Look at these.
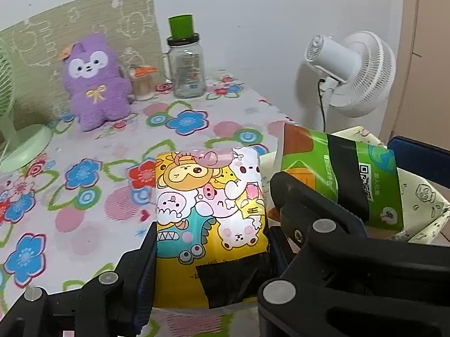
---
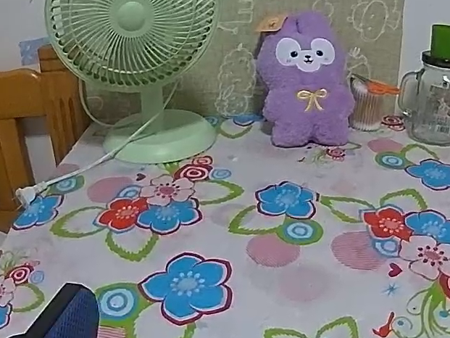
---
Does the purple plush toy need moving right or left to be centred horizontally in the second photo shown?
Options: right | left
left
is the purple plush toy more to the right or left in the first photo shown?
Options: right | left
left
